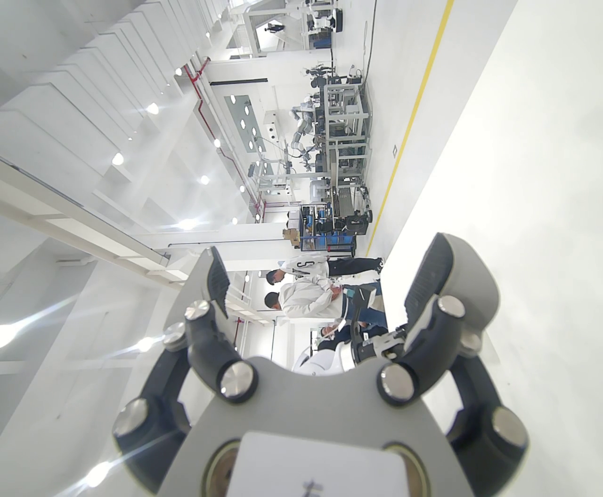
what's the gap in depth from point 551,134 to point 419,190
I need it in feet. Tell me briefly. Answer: 5.8 ft, approximately.
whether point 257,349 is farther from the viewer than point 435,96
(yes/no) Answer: yes
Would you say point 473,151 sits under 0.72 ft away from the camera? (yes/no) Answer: no
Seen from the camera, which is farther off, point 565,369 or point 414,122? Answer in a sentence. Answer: Point 414,122 lies farther out.
